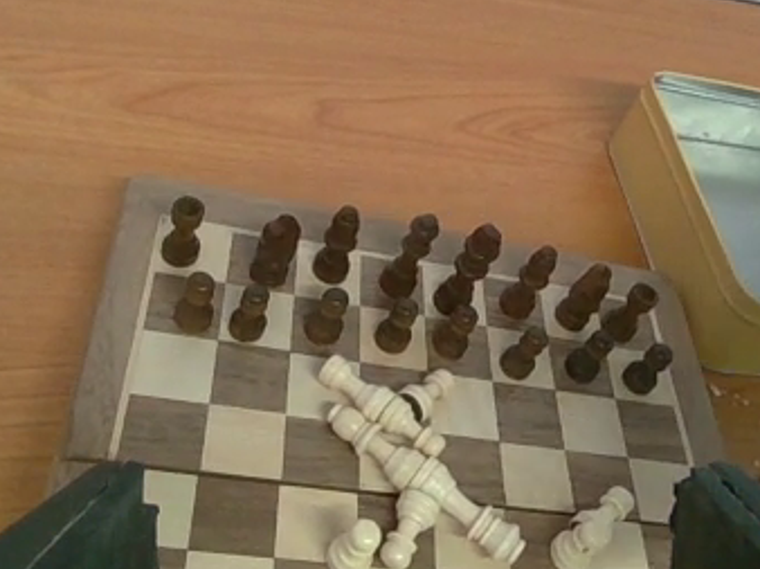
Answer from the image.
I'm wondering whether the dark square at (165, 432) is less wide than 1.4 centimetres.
Nope.
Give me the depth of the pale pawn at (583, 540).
About 34.4 centimetres.
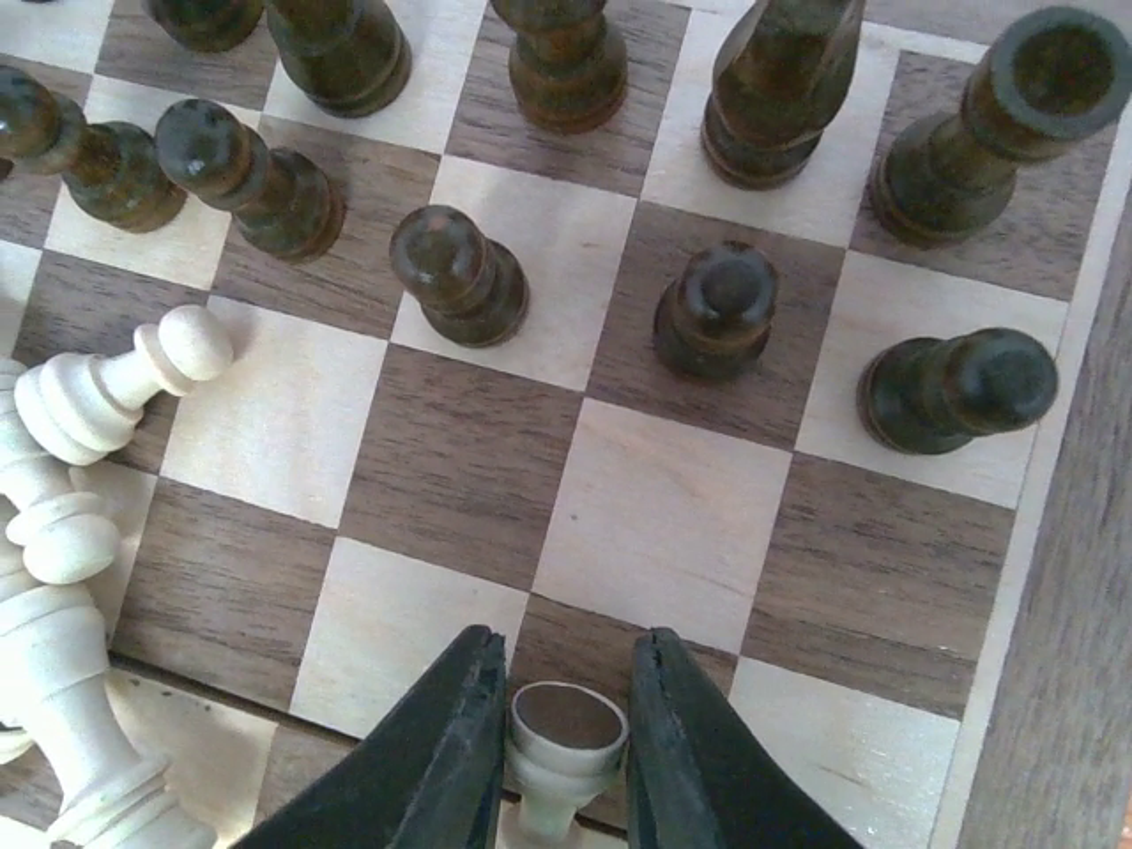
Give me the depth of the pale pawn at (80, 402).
About 9.5 centimetres.
